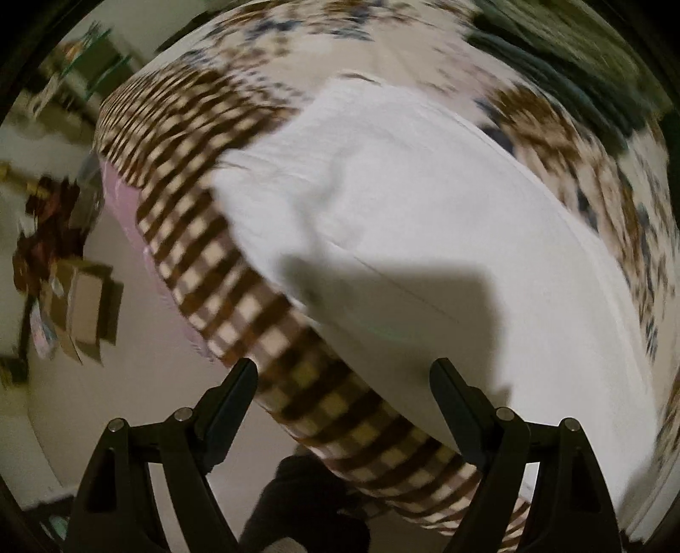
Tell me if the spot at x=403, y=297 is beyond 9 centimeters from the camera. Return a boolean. true
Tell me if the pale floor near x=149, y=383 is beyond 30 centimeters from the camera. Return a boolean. true
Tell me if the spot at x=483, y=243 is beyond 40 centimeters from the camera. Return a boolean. false
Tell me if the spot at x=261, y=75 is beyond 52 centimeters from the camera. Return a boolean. false
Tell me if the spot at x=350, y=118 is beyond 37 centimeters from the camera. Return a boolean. false
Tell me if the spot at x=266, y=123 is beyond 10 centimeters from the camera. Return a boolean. true
